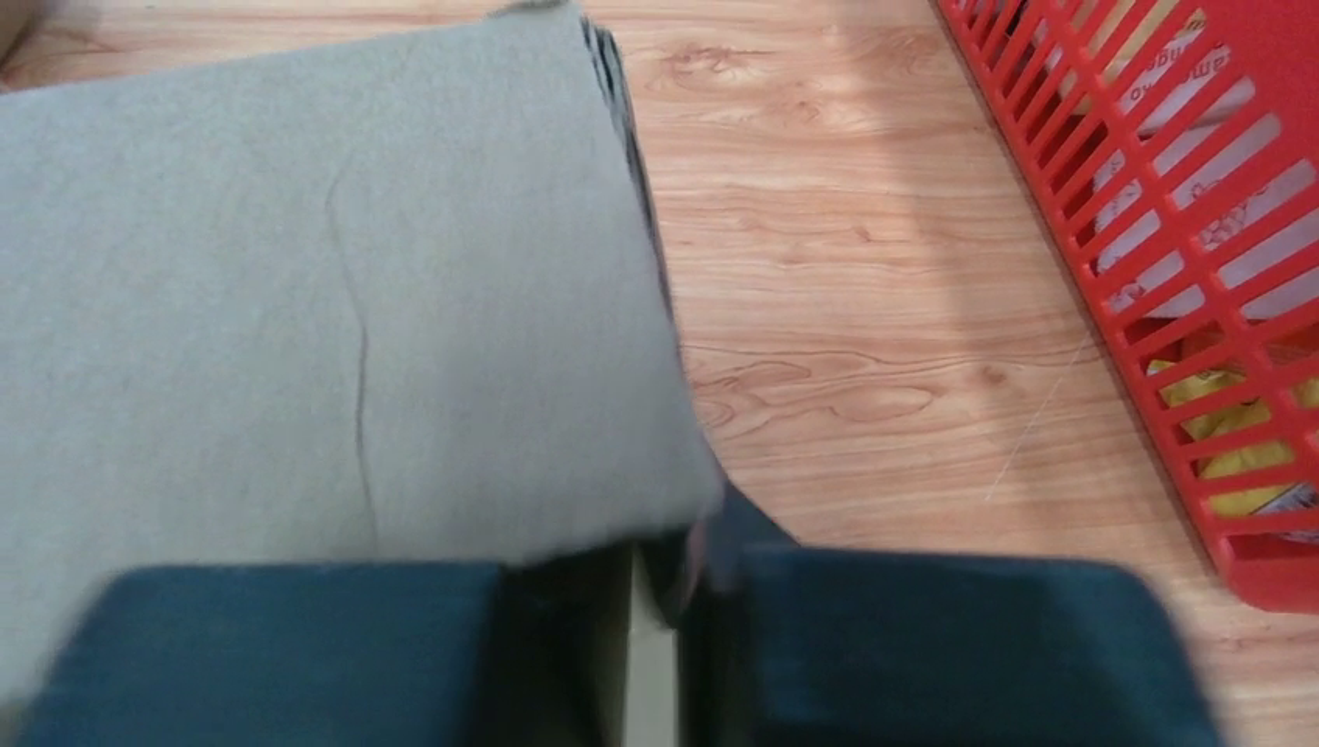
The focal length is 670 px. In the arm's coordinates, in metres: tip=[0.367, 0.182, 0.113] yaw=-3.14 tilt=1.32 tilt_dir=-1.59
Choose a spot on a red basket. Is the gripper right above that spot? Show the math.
Red basket: at (1151, 94)
Where the gripper would land: (626, 450)
Offset right in the picture ≈ 0.187 m
Offset up in the picture ≈ 0.145 m
Picture right, in the arm's axes = (cos(yaw), sin(yaw)) = (cos(-3.14), sin(-3.14)) = (-1.000, -0.002)
Picture up, in the arm's axes = (-sin(yaw), cos(yaw)) = (0.002, -1.000)
Move = offset right × picture right + offset up × picture up = 0.187 × (-1.000, -0.002) + 0.145 × (0.002, -1.000) = (-0.187, -0.145) m
Target = tip + move = (0.367, 0.182) + (-0.187, -0.145) = (0.180, 0.037) m
Distance to move = √((-0.187)² + (-0.145)²) = 0.237 m
Lined up (within 0.02 m)? 0.237 ≥ 0.02, so no
